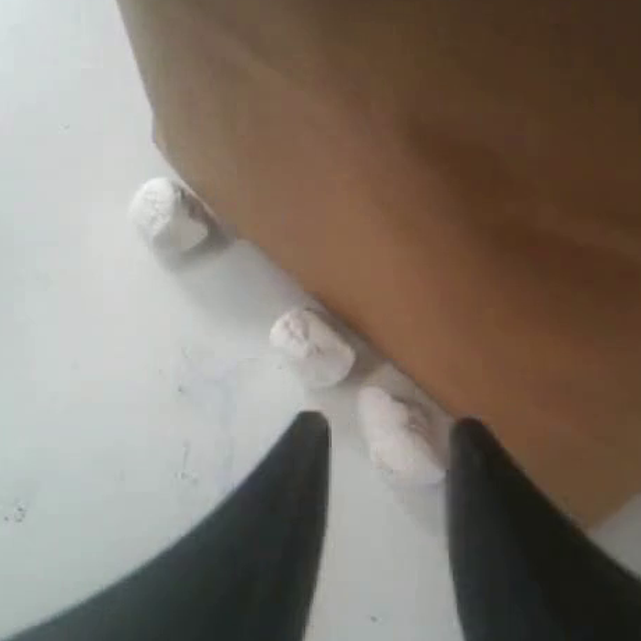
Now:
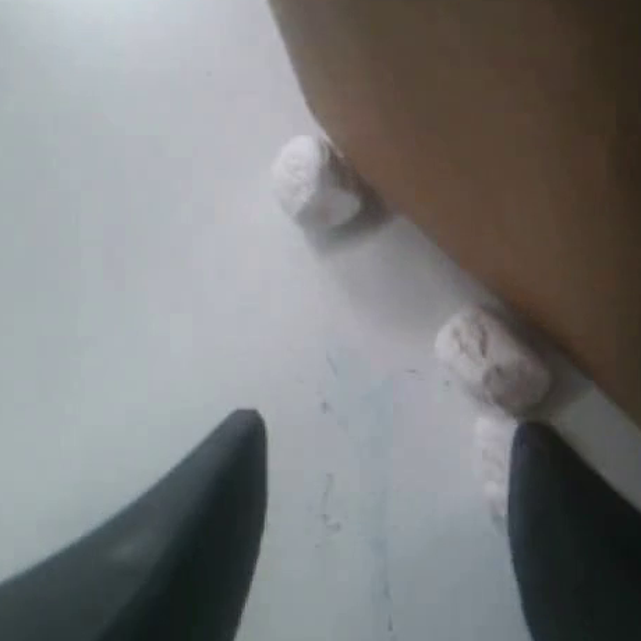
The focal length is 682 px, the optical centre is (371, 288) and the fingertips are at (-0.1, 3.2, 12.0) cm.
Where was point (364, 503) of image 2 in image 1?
[215, 462]
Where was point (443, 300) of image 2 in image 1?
[276, 302]
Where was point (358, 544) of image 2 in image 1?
[212, 492]
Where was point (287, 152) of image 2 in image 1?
[144, 190]
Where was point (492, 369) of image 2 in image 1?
[313, 348]
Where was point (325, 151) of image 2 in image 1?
[177, 191]
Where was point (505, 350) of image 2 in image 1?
[322, 335]
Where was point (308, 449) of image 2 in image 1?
[168, 425]
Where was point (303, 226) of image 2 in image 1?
[158, 248]
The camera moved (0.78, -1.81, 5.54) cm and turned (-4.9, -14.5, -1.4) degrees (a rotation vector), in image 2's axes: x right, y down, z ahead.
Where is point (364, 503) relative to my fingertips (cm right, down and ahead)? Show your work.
Same point in image 1: (215, 462)
Lens distortion: small
With the camera's turn undone = (215, 462) rotated by (4.9, 14.5, 1.4) degrees = (388, 396)
Shift in y = 396 − 503 = -107 px
Pixels from centre = 396 − 288 = 108 px
Depth = (focal length × move down − pixels from centre × move ahead) ÷ shift = (682 × (-1.81) − 108 × 5.54) ÷ (-107) = (-1234.42 − 598.32) ÷ (-107) = -1832.74 ÷ (-107) = 17.1 cm
Right of the camera = (x − centre x) × depth ÷ focal length = (364 − 371) × 17.1 ÷ 682 = -0.2 cm
Down from the camera = (y − centre y) × depth ÷ focal length = (503 − 288) × 17.1 ÷ 682 = 5.4 cm
Offset = (right, down, depth) − fingertips = (-0.2, 5.4, 17.1) − (-0.1, 3.2, 12.0) = (-0.1, 2.2, 5.1) cm
Between the fingers? no
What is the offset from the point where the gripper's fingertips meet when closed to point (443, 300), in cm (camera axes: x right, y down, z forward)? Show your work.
Same point in image 1: (276, 302)
Lens distortion: small
With the camera's turn undone = (276, 302) rotated by (4.9, 14.5, 1.4) degrees = (450, 243)
Shift in y = 243 − 300 = -57 px
Pixels from centre = 243 − 288 = -45 px
Depth = (focal length × move down − pixels from centre × move ahead) ÷ shift = (682 × (-1.81) − (-45) × 5.54) ÷ (-57) = (-1234.42 − (-249.3)) ÷ (-57) = -985.12 ÷ (-57) = 17.3 cm
Right of the camera = (x − centre x) × depth ÷ focal length = (443 − 371) × 17.3 ÷ 682 = 1.8 cm
Down from the camera = (y − centre y) × depth ÷ focal length = (300 − 288) × 17.3 ÷ 682 = 0.3 cm
Offset = (right, down, depth) − fingertips = (1.8, 0.3, 17.3) − (-0.1, 3.2, 12.0) = (1.9, -2.9, 5.3) cm
Between the fingers? no
